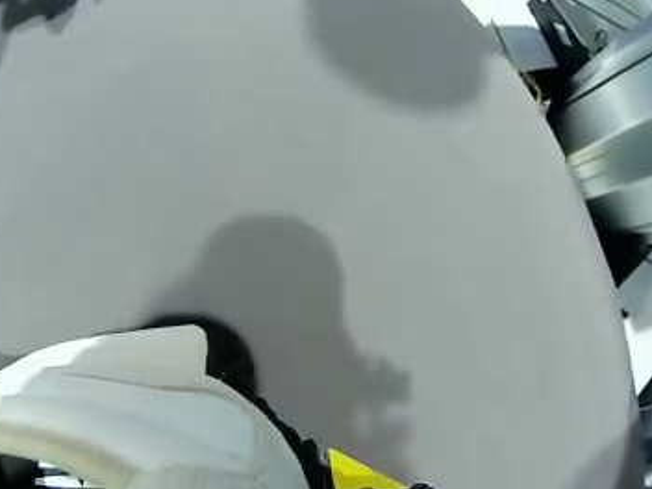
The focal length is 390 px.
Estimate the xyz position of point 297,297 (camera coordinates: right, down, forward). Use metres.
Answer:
(-0.014, 0.026, 0.190)

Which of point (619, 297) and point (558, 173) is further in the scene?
point (619, 297)

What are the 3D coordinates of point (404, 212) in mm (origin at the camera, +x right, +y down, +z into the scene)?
(43, -18, 212)

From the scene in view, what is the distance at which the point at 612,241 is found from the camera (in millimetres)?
565

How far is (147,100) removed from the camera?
191mm

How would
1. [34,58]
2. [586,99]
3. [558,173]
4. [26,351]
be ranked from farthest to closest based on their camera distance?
[586,99]
[558,173]
[34,58]
[26,351]

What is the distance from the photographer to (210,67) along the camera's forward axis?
0.20 metres

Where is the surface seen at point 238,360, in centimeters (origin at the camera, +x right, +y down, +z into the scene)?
(-4.2, 5.4, 17.8)

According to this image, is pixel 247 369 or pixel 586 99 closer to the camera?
pixel 247 369

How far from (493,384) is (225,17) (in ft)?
0.91

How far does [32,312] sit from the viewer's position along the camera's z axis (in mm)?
157

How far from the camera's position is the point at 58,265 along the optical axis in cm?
16.5

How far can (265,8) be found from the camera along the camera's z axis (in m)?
0.22

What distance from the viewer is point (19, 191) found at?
0.17m

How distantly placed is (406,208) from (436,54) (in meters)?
0.12

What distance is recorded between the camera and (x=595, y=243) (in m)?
0.25

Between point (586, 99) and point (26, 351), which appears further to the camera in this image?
point (586, 99)

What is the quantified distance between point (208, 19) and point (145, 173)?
11.0cm

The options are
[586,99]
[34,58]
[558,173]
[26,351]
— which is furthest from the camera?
[586,99]

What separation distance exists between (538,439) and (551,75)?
66.3 centimetres

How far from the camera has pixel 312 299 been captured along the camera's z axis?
7.54 inches

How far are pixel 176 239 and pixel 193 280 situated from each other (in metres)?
0.02

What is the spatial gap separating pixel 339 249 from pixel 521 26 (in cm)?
68.9
